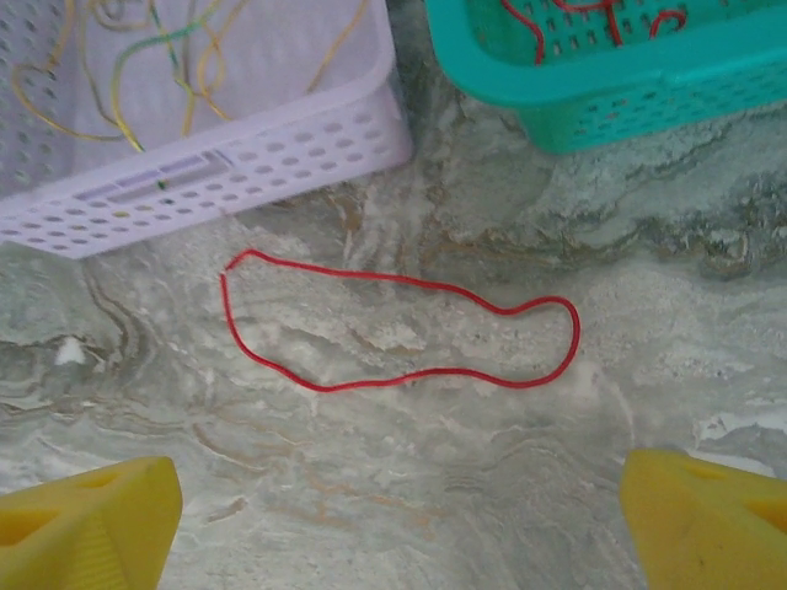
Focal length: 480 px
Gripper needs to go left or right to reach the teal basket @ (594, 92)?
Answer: Right.
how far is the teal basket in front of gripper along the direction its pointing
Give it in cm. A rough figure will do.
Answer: 8 centimeters.
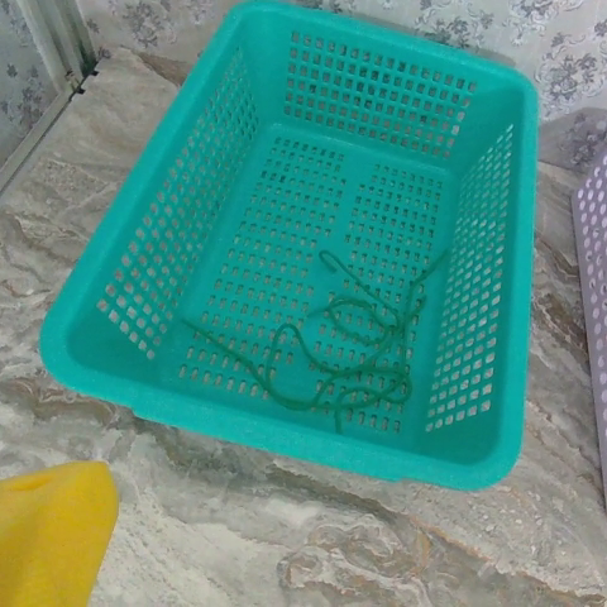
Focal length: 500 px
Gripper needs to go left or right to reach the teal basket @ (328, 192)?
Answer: Left.
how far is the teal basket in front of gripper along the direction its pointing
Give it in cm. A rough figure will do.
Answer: 39 centimeters.
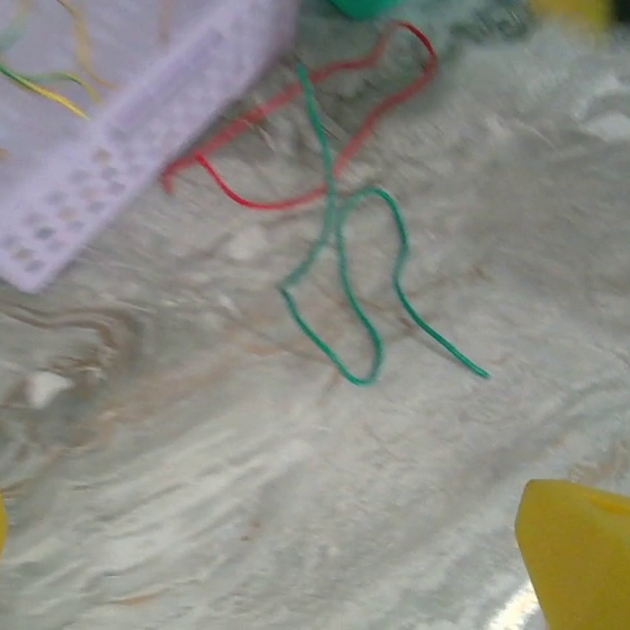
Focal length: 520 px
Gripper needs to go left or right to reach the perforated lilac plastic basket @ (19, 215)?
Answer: Left.
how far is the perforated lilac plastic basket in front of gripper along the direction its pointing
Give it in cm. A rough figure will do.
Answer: 14 centimeters.
